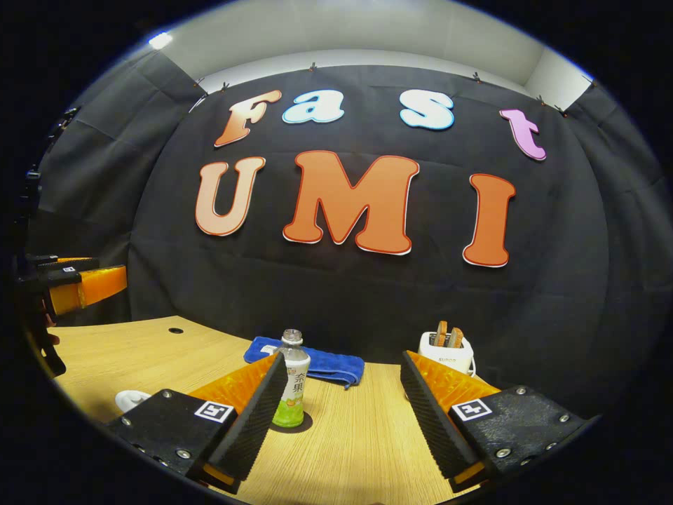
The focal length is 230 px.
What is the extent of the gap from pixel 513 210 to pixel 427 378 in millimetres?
689

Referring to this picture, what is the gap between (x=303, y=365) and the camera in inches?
10.47

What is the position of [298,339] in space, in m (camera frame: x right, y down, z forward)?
(-0.052, 0.134, 0.281)

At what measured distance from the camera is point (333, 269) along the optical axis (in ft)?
1.97

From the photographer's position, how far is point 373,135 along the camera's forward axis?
0.65m

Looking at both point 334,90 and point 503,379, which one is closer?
point 503,379

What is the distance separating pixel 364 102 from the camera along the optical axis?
0.68 metres

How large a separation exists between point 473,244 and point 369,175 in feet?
1.18

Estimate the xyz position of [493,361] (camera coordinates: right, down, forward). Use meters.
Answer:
(0.488, 0.381, 0.490)

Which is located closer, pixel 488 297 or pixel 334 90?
pixel 488 297

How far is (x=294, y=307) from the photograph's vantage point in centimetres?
62.0

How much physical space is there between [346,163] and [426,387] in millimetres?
654

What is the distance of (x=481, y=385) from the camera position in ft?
0.26

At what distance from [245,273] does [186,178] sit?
537 millimetres

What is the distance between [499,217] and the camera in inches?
20.39

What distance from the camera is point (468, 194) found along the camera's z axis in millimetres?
548

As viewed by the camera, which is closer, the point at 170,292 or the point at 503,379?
the point at 503,379

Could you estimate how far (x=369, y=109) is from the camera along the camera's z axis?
2.192ft

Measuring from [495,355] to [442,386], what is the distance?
654 mm

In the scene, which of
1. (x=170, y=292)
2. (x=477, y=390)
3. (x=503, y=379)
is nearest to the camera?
(x=477, y=390)

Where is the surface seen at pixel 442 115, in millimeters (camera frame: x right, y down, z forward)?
(383, -577, 612)

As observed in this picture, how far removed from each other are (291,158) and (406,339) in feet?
2.37

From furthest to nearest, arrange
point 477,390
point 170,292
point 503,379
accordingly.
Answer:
point 170,292, point 503,379, point 477,390
